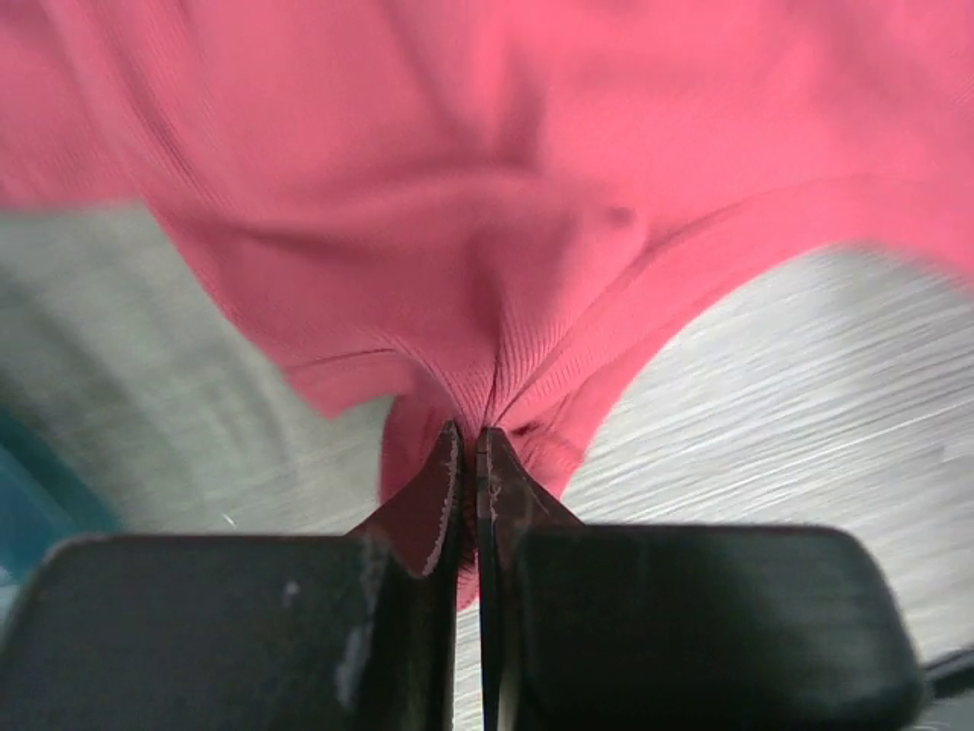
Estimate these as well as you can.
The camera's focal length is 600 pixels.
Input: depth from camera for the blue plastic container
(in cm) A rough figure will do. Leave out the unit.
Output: 14
